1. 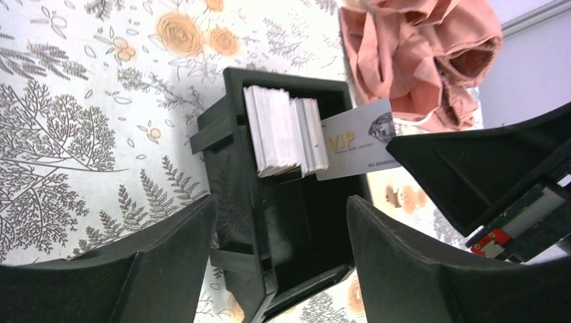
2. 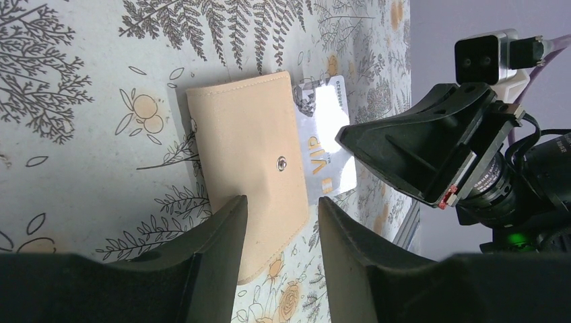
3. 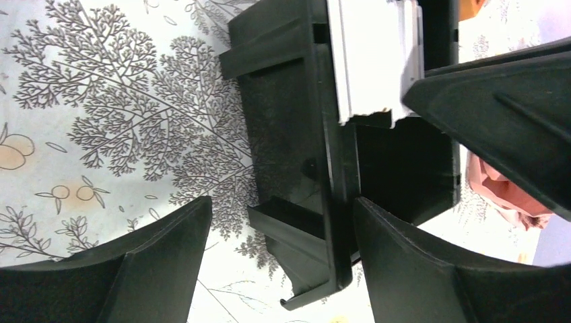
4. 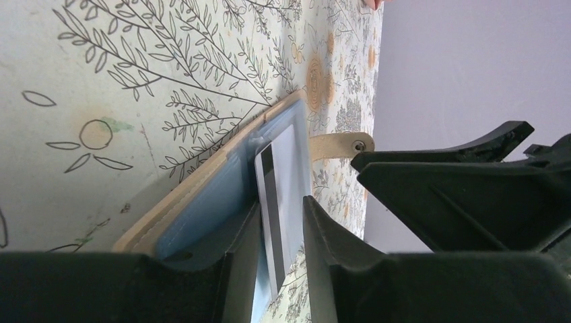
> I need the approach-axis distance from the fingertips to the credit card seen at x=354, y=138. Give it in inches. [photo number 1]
Roughly 3.3 in
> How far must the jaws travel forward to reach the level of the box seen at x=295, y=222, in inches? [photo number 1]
Roughly 2.4 in
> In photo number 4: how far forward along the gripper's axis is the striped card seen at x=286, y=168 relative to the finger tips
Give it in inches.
Roughly 1.0 in
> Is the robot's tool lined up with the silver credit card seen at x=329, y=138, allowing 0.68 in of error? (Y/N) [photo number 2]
N
